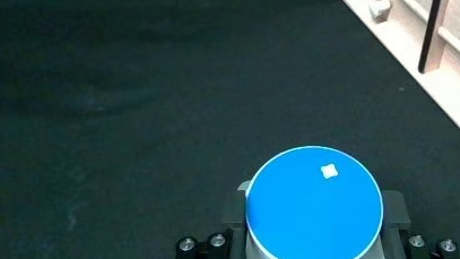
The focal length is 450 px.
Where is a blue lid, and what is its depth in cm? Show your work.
Position in the image: (314, 209)
Edge pixels: (246, 208), (382, 208)
Apparent size = 382 - 246 = 136 px
True size: about 4.6 cm
Depth = focal length * true size / apparent size = 450 * 4.6 / 136 = 15.2 cm
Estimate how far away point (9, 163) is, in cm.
25.7
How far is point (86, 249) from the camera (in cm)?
22.0
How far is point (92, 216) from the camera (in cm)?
23.2
